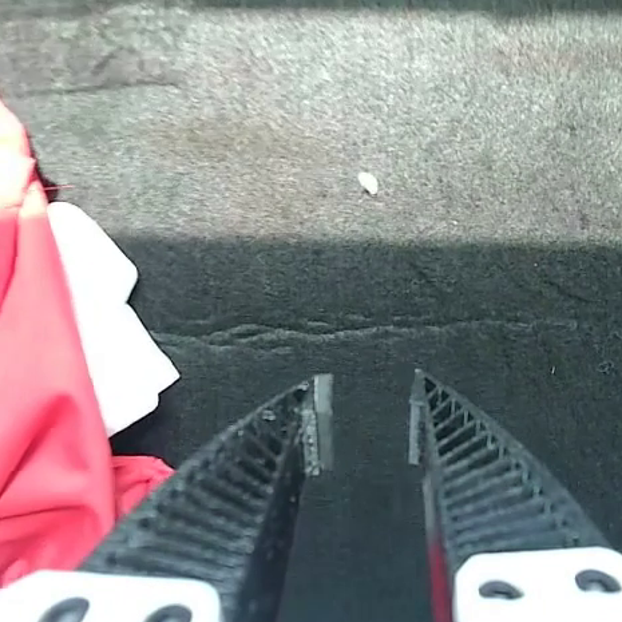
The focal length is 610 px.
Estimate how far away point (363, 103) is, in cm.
25.9
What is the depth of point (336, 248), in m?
0.266
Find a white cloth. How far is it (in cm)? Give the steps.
Pixel: (99, 321)
Edge pixels: (87, 216), (146, 415)
Apparent size = √((146 - 87)² + (415 - 216)²) = 208 px
Real size ≈ 8.7 cm
Distance = focal length · real size / apparent size = 610 · 8.7 / 208 = 25.5 cm
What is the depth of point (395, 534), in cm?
27.9
